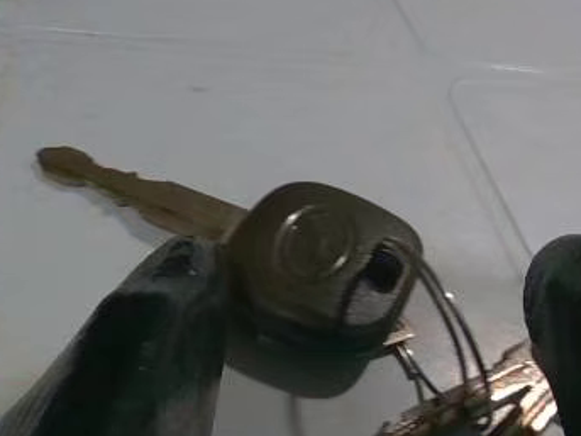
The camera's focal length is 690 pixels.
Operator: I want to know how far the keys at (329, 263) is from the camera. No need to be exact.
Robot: The camera is 11 centimetres from the keys at (329, 263).
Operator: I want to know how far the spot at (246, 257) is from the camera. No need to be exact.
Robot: The camera is 11 centimetres from the spot at (246, 257).
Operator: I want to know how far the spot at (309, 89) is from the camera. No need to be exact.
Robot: The camera is 16 centimetres from the spot at (309, 89).
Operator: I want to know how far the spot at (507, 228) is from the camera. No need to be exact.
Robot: The camera is 14 centimetres from the spot at (507, 228).
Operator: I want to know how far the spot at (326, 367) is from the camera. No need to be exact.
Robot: The camera is 12 centimetres from the spot at (326, 367).
